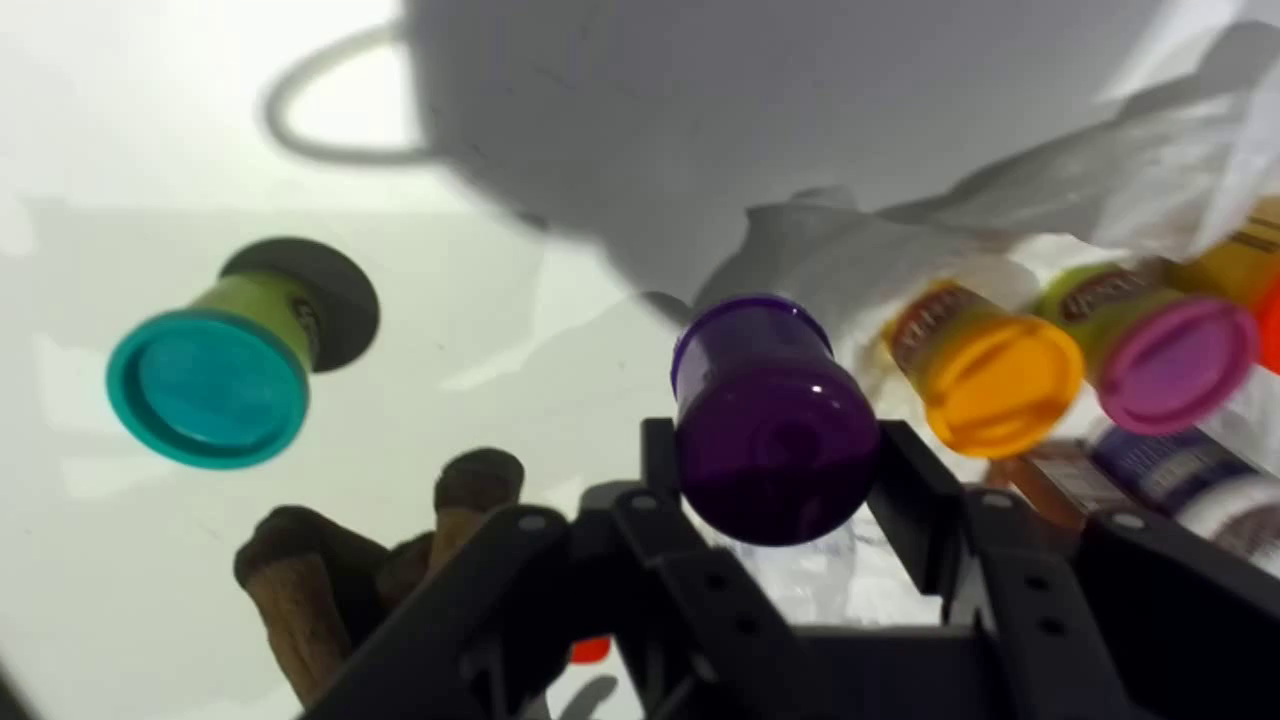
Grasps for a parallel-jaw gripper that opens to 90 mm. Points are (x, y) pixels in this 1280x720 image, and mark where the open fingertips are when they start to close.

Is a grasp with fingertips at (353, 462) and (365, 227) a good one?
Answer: No

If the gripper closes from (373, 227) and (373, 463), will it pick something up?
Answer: No

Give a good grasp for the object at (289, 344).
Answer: [[124, 278], [351, 404]]

